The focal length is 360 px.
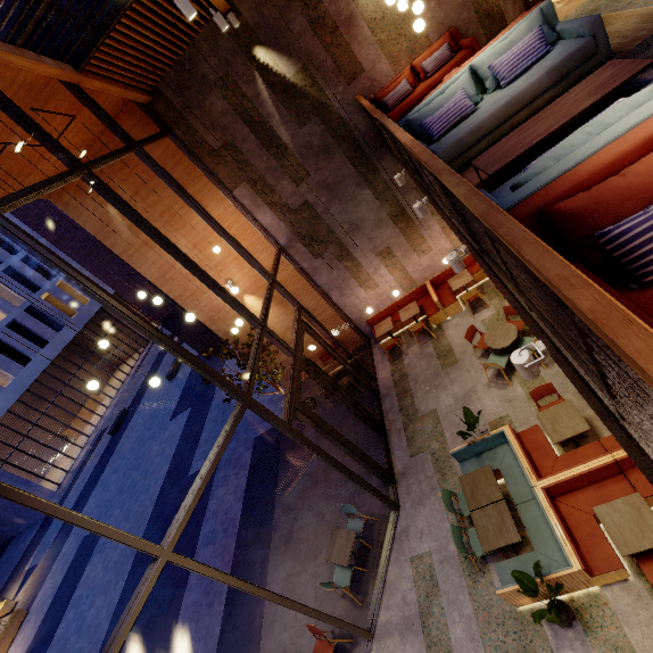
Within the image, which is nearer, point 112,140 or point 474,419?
point 474,419

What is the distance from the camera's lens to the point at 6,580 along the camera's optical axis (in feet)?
72.1

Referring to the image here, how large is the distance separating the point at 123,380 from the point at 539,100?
38737 mm

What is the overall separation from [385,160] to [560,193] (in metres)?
8.30

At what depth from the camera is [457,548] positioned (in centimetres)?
609

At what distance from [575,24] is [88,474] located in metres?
30.8

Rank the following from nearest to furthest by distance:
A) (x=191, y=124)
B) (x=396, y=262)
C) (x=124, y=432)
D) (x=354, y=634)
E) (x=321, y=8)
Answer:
(x=354, y=634), (x=321, y=8), (x=191, y=124), (x=396, y=262), (x=124, y=432)

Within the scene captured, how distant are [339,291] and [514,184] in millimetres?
9569

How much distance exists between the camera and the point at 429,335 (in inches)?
437

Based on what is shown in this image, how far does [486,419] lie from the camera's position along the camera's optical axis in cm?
813

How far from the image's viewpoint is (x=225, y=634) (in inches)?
379

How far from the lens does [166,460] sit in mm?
18454

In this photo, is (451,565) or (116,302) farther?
(451,565)

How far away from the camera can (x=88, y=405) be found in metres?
34.1

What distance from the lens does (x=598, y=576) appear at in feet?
16.7

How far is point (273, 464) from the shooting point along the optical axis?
12.7 meters

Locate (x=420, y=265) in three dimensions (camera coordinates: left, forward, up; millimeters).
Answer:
(-2967, 11281, 1923)

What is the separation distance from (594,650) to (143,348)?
1588 inches

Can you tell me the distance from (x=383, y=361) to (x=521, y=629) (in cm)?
715

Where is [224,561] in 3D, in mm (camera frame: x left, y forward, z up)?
(3042, 11310, -7062)

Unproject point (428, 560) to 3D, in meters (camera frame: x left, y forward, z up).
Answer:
(-1.98, 7.10, -4.49)

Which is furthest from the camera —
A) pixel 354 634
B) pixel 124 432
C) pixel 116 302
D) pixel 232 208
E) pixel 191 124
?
pixel 124 432

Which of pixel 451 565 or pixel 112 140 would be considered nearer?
pixel 451 565
